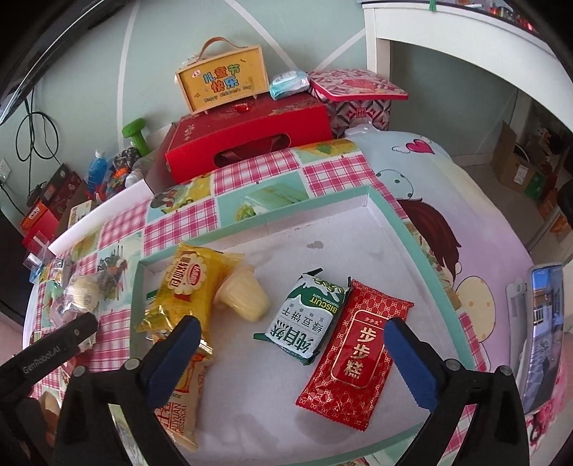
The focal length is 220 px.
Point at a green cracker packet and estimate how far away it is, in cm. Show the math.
Location: (299, 327)
Edges: (283, 350), (320, 278)
Apparent size = sqrt((320 - 283)**2 + (350 - 278)**2) = 81 px
True size ~ 6.4 cm
Depth = focal length * true size / apparent size = 220 * 6.4 / 81 = 17.4 cm
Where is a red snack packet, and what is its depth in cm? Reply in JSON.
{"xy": [351, 372], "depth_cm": 14.7}
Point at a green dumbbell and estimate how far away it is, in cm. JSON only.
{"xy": [132, 130], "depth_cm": 41.6}
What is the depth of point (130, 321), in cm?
18.4
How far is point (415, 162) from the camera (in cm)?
27.8
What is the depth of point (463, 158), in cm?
87.0
